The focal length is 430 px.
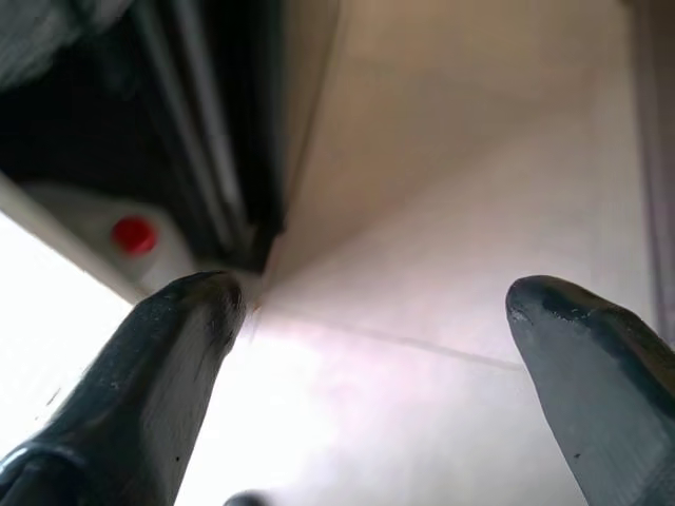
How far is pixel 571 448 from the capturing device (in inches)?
3.05

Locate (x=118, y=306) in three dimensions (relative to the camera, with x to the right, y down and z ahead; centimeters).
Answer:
(-23.8, 6.2, 46.4)

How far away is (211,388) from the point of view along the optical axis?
9.0cm

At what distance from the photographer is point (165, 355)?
64 millimetres

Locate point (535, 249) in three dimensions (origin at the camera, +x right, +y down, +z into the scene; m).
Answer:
(0.390, -0.001, 0.841)

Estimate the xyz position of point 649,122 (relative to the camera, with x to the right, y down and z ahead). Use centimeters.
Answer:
(74.3, -30.3, 101.5)

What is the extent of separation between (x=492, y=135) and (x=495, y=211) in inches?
7.35

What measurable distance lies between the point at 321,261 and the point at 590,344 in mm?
726

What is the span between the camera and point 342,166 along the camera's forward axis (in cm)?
86.1

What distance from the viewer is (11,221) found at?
0.809 ft

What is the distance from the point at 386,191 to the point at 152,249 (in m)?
0.492

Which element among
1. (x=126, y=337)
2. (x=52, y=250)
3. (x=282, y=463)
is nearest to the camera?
(x=126, y=337)

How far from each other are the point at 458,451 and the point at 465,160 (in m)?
0.560

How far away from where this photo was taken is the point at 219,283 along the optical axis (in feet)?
0.303

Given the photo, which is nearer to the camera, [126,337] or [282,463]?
[126,337]

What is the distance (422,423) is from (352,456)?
0.410 ft

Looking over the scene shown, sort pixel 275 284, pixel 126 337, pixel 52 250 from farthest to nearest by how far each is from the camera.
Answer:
pixel 275 284
pixel 52 250
pixel 126 337

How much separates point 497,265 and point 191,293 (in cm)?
81.5

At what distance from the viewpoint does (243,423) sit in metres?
0.662

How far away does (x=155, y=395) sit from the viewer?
61 millimetres

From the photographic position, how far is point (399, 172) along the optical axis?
34.25 inches

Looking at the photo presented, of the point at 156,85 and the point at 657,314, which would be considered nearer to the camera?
the point at 156,85

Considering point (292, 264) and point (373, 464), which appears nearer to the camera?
point (373, 464)
